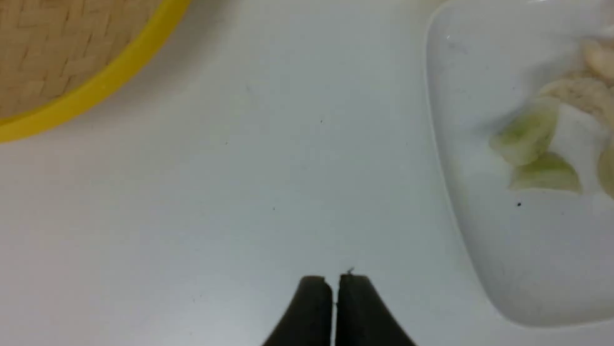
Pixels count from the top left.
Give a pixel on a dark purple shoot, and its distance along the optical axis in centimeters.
no dark purple shoot in this image
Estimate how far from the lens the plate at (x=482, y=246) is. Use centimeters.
37.4
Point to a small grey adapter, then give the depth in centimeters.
no small grey adapter visible
